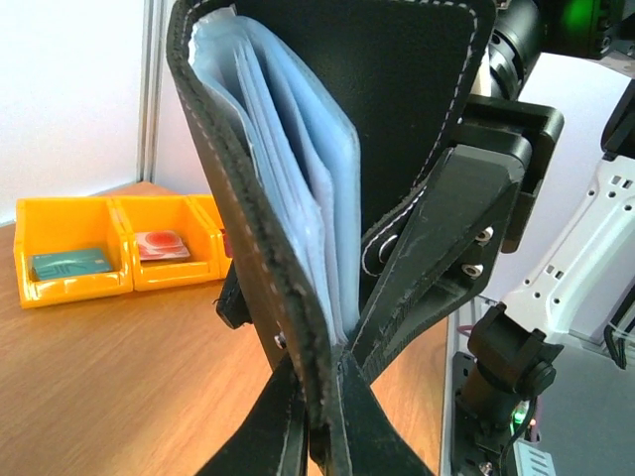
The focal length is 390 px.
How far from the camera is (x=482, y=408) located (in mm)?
458

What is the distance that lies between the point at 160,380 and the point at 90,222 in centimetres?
28.8

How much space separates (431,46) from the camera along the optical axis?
0.293 ft

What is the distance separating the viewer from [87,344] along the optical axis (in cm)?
44.5

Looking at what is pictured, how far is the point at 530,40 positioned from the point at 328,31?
0.128m

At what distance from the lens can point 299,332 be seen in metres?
0.075

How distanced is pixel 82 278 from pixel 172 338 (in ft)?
0.438

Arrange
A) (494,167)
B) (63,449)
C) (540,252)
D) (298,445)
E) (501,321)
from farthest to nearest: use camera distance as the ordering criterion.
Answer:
(540,252) > (501,321) > (63,449) > (494,167) > (298,445)

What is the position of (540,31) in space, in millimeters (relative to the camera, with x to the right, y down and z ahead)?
(104, -94, 178)

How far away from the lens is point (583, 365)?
636 millimetres

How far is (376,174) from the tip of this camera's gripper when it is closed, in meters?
0.055

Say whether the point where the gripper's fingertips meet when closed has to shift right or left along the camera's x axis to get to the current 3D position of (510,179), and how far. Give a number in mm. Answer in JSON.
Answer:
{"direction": "right", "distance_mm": 54}

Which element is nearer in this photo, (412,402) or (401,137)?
(401,137)

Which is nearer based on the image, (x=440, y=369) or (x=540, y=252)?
(x=440, y=369)

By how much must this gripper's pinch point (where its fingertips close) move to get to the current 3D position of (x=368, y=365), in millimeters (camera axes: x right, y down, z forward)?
(14, 2, 11)

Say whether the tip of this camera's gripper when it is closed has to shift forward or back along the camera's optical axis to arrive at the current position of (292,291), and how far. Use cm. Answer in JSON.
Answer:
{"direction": "back", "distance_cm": 2.1}

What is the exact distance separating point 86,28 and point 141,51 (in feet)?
0.436

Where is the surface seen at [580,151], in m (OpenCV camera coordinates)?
(0.431, -0.136, 0.622)

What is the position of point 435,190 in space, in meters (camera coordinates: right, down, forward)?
(0.034, -0.013, 0.110)

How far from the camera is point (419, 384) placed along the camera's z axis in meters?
0.518

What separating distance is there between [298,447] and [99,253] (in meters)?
0.597

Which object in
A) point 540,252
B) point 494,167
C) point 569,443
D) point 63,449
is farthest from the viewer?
point 540,252

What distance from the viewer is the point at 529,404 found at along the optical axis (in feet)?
1.506

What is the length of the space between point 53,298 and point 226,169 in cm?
49.5

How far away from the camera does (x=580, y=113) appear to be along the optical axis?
0.604m

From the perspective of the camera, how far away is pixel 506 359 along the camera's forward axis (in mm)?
411

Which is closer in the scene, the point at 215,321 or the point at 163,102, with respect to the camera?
the point at 215,321
